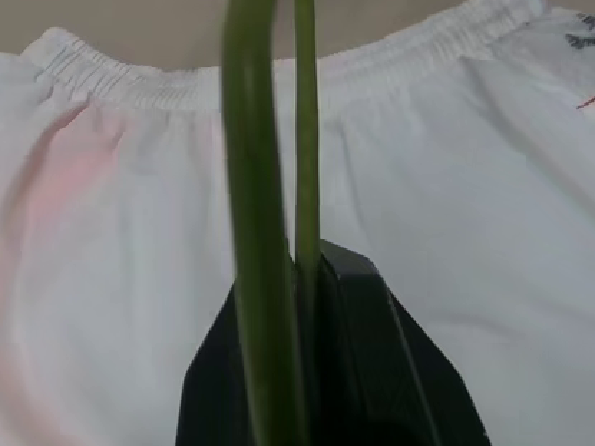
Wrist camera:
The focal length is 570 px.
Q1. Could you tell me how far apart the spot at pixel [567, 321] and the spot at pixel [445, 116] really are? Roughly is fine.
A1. About 0.09 m.

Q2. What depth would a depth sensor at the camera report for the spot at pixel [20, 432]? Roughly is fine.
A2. About 0.18 m.

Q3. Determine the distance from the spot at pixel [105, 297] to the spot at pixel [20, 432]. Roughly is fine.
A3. About 0.05 m.

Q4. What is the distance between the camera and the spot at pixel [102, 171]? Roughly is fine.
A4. About 0.23 m.

